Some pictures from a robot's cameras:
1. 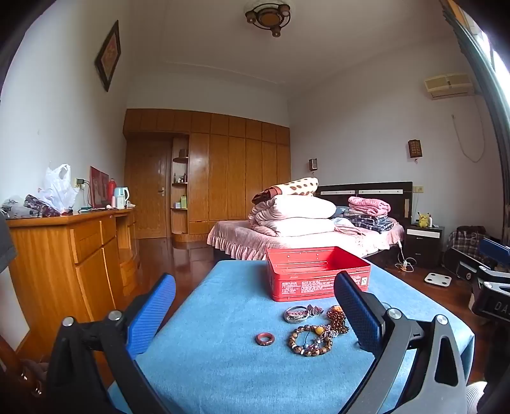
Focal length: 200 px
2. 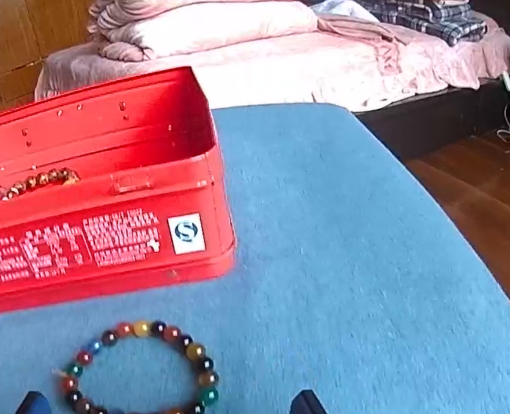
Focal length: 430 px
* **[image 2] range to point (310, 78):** 1.10 metres
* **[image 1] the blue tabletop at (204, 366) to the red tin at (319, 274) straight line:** 0.30 metres
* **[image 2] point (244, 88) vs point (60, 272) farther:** Point (244, 88)
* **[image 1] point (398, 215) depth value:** 2.16 metres
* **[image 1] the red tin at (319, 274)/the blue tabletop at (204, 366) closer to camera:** The blue tabletop
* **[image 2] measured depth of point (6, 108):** 2.90 metres
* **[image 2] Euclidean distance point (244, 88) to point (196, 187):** 0.85 metres
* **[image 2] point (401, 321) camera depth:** 0.18 metres
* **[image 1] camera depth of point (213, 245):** 2.46 metres
